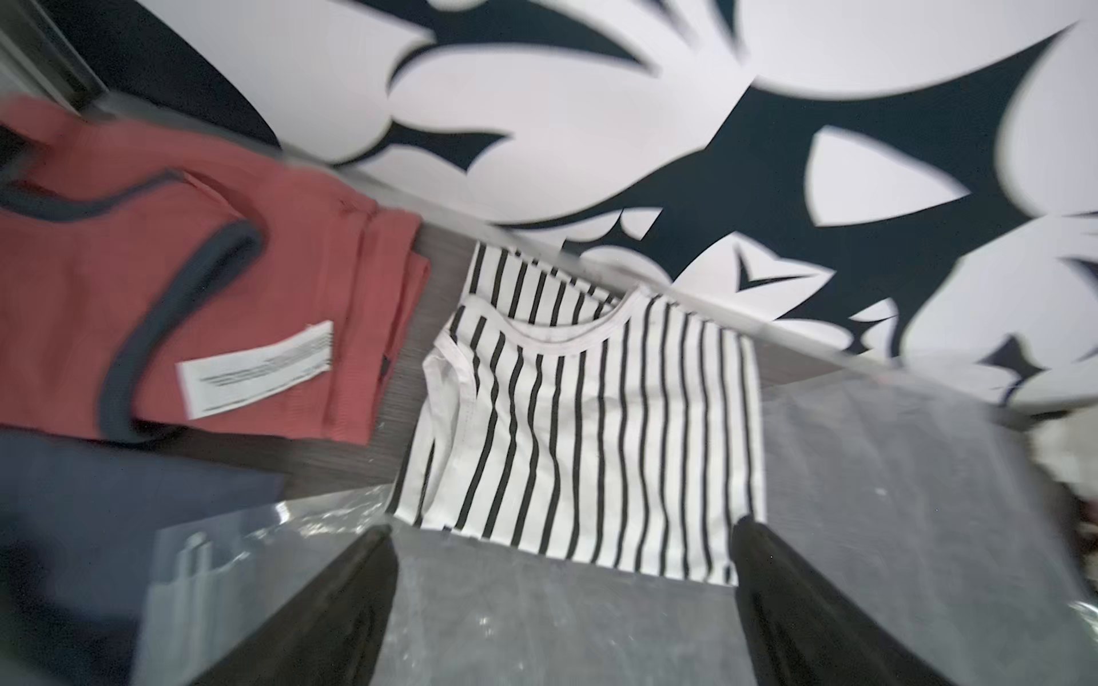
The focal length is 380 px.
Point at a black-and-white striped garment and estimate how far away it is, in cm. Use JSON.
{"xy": [589, 439], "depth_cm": 28.1}
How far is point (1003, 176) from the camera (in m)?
0.237
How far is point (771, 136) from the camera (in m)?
0.237
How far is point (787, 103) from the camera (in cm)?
21.9
